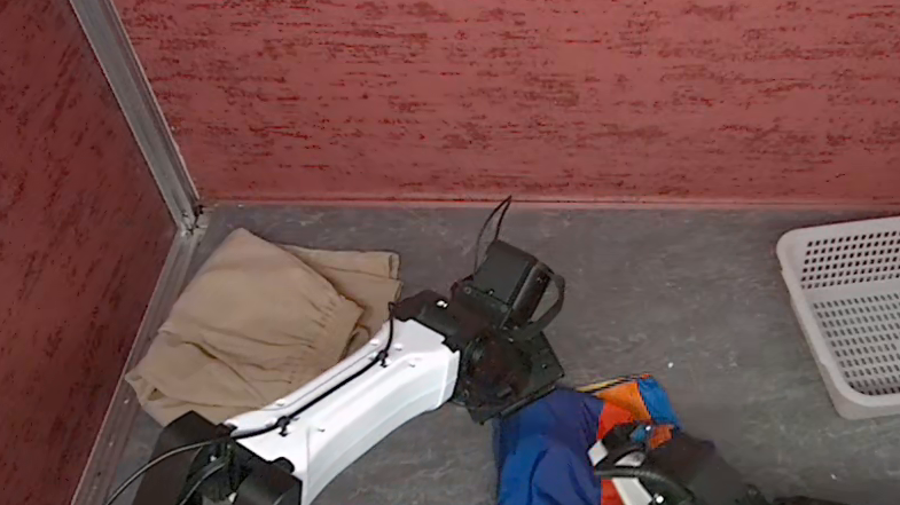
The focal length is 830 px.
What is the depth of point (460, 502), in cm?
94.4
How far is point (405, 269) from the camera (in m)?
1.159
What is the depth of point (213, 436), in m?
0.491
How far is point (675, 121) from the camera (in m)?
1.151
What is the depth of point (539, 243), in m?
1.201
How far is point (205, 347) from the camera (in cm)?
104.0
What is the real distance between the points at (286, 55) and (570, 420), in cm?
59.4
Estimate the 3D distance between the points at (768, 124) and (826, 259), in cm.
20.8
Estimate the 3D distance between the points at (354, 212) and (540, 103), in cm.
32.8
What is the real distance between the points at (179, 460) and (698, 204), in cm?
92.6
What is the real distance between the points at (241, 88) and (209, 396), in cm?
41.6
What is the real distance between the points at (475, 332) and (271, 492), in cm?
21.9
